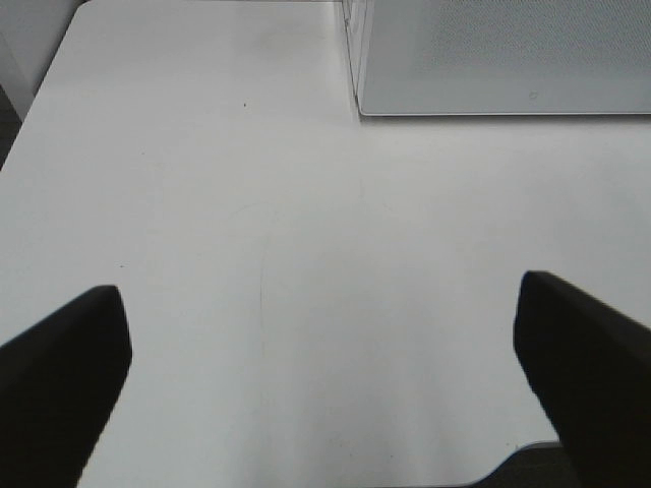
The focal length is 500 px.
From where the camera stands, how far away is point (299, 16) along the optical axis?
67.0 centimetres

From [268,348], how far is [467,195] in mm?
237

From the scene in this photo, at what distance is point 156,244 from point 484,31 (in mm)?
349

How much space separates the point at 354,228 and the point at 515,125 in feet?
0.746

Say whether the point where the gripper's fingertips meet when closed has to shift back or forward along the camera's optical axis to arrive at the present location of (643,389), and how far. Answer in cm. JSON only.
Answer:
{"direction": "back", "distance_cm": 4.1}

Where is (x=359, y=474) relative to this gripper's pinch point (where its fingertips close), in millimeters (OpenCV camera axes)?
(23, 129, 201)

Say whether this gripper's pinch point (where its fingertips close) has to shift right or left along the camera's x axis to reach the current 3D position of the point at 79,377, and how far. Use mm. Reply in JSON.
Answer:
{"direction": "left", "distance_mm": 48}

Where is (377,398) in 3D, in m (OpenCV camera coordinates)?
(0.038, 0.123, 0.353)

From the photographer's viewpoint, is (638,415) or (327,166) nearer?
(638,415)

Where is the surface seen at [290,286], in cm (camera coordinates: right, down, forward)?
(-2.7, 5.3, 40.9)

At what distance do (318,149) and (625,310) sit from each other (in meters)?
0.304

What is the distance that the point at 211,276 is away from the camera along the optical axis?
1.355 feet

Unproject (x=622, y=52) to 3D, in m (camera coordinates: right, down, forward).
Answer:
(0.285, -0.162, 0.483)

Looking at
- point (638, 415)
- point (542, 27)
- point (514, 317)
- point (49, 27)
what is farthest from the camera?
point (49, 27)

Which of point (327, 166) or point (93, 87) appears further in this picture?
point (93, 87)

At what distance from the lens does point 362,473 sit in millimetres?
322

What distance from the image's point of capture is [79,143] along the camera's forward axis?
0.508 metres

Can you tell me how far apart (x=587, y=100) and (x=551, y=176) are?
0.102 metres

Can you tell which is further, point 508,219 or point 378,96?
point 378,96

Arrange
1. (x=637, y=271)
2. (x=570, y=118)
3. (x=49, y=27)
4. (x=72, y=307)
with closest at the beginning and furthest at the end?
(x=72, y=307) < (x=637, y=271) < (x=570, y=118) < (x=49, y=27)

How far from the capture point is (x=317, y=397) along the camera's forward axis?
0.352 m

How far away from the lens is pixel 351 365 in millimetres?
367

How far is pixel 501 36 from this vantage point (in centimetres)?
46.3

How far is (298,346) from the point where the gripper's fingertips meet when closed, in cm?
26.3

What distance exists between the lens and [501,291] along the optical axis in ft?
1.351

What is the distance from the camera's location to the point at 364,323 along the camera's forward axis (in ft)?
1.276

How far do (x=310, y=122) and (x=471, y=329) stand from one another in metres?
0.273
